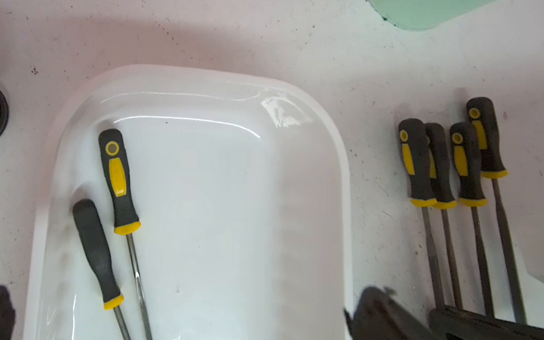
The camera is separated from the spot at column 17, row 56 by 19 centimetres.
The distance from the camera to the spot at column 79, row 279 is 21 centimetres.
Measured from the camera, the spot at column 132, row 331 sits behind the spot at column 6, row 277 by 3 centimetres.
Comparing how far the spot at column 247, row 292 and the spot at column 378, row 164 are from the camera, the nearer is the spot at column 247, row 292.
The estimated distance from the spot at column 17, row 56 to the spot at column 1, row 255 is 12 centimetres.
